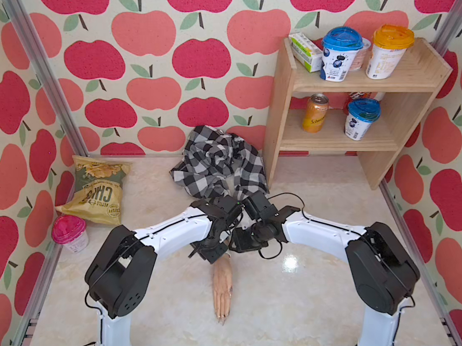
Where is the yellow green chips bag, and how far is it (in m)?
(98, 183), 1.041 m
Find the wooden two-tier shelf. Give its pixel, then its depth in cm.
(416, 75), 82.9 cm
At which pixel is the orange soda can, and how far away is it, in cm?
(316, 107), 93.3 cm
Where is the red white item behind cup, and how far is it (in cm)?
(378, 96), 106.5 cm
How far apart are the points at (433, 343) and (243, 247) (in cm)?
55.6
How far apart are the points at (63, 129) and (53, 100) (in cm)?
12.1
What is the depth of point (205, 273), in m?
0.931
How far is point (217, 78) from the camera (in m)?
1.026
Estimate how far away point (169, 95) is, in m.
1.068
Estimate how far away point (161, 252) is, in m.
0.532
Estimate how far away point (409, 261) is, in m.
0.526
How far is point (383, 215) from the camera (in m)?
1.068
